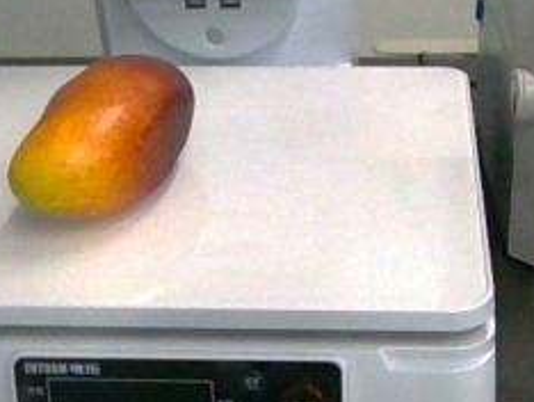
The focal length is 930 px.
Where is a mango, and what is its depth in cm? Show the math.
Location: (101, 138)
Endpoints: (48, 101), (166, 180)
Apparent span = sqrt((166 - 48)^2 + (180 - 101)^2) = 142 px
Physical span: about 6.1 cm
Depth = focal length * physical span / apparent span = 930 * 6.1 / 142 = 40.0 cm
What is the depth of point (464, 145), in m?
0.499
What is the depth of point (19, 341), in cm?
36.6
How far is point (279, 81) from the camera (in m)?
0.579
